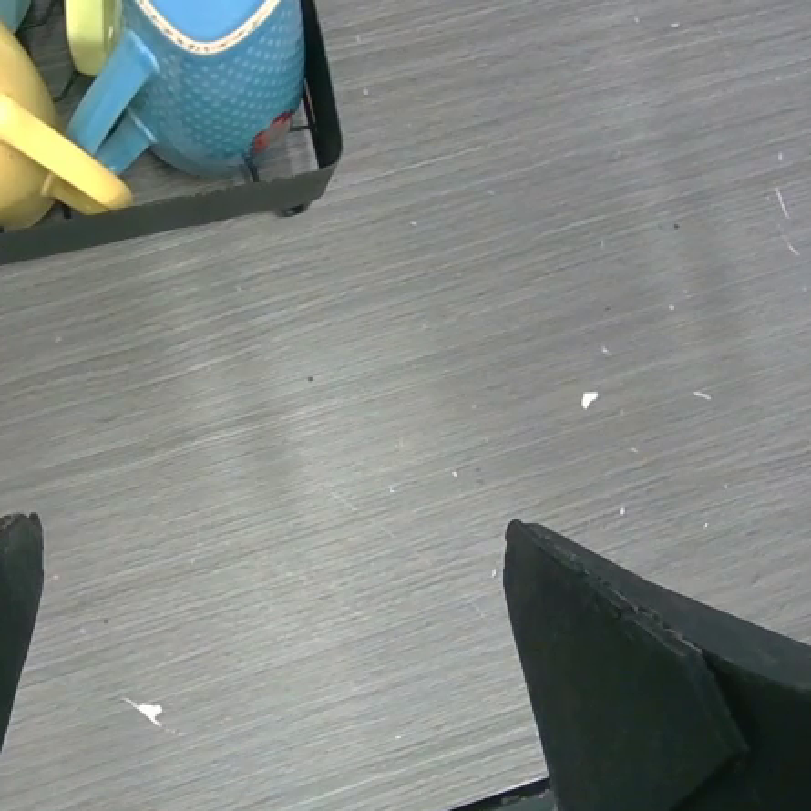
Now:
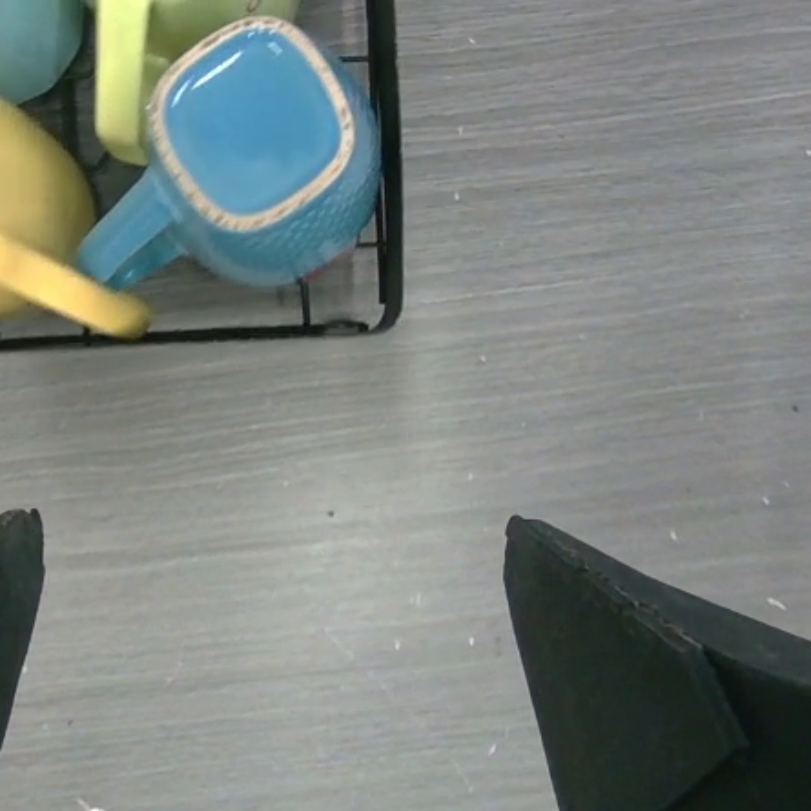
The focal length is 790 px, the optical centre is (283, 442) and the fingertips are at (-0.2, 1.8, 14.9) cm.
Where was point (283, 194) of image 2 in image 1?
[238, 21]
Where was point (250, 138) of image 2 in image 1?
out of view
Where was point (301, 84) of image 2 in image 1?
out of view
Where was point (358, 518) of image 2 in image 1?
[334, 379]
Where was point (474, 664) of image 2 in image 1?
[462, 495]
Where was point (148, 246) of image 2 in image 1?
[127, 117]
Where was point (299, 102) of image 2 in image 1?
out of view
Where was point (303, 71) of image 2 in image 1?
out of view
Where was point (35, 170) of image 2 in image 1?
[23, 67]
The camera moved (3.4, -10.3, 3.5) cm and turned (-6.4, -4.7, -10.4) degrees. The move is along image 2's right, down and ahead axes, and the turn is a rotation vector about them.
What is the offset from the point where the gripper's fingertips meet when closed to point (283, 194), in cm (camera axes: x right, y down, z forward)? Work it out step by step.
Same point in image 1: (238, 21)
Lens distortion: small
With the camera's turn undone = (238, 21) rotated by (6.4, 4.7, 10.4) degrees = (392, -96)
Parallax in y = -96 − 194 = -290 px
Pixels from centre = -96 − 442 = -538 px
Depth = (focal length × move down − pixels from centre × move ahead) ÷ parallax = (790 × (-10.3) − (-538) × 3.5) ÷ (-290) = (-8137 − (-1883)) ÷ (-290) = -6254 ÷ (-290) = 21.6 cm
Right of the camera = (x − centre x) × depth ÷ focal length = (283 − 283) × 21.6 ÷ 790 = 0.0 cm
Down from the camera = (y − centre y) × depth ÷ focal length = (194 − 442) × 21.6 ÷ 790 = -6.8 cm
Offset = (right, down, depth) − fingertips = (0.0, -6.8, 21.6) − (-0.2, 1.8, 14.9) = (0.2, -8.6, 6.7) cm
Between the fingers? no
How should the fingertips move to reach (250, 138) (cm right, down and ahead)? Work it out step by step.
Same point in image 1: out of view, so can't triangulate
Depth ≈ 20.8 cm
Right of the camera = (x − centre x) × depth ÷ focal length = (250 − 283) × 20.8 ÷ 790 = -0.9 cm
Down from the camera = (y − centre y) × depth ÷ focal length = (138 − 442) × 20.8 ÷ 790 = -8.0 cm
Offset = (right, down, depth) − fingertips = (-0.9, -8.0, 20.8) − (-0.2, 1.8, 14.9) = (-0.7, -9.8, 5.9) cm
Between the fingers? no
